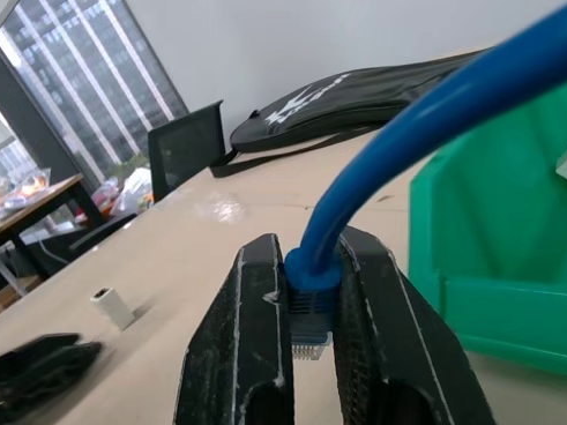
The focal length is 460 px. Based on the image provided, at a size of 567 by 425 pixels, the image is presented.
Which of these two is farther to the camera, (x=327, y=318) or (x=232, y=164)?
(x=232, y=164)

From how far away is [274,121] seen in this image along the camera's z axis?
67.0 cm

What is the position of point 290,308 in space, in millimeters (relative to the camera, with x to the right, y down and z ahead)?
(1, 17, 81)

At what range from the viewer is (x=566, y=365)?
13.5 centimetres

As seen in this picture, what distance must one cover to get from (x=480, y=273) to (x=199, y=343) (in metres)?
0.152

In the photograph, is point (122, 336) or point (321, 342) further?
point (122, 336)

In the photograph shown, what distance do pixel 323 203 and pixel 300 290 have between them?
0.019 meters

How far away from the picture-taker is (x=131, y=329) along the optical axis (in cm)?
35.9

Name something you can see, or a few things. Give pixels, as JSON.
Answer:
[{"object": "blue cable", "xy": [440, 125]}]

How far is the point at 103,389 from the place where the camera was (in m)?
0.305

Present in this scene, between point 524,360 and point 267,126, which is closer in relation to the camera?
point 524,360

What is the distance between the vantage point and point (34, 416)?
12.28 inches

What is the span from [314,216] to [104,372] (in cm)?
30.7

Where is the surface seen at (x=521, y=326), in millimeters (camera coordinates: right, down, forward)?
(72, 35, 143)

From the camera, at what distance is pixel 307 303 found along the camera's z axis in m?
0.080

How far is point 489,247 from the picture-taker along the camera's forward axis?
198mm

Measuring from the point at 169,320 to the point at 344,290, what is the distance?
0.961 ft

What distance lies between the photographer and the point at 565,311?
134 millimetres
